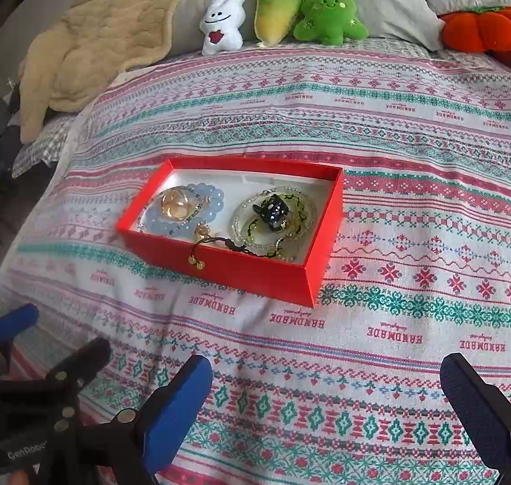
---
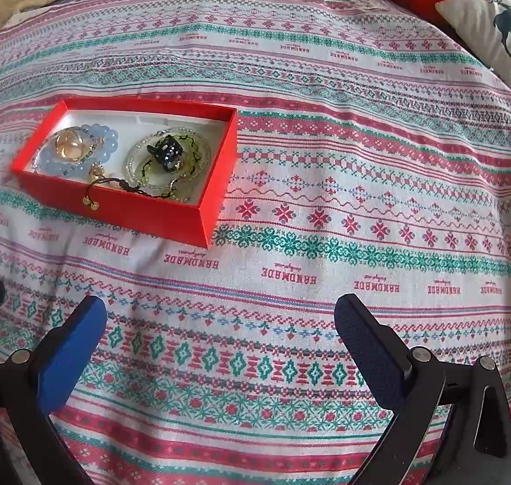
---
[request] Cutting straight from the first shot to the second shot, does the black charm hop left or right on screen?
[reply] left
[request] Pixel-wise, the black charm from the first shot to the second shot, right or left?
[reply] left
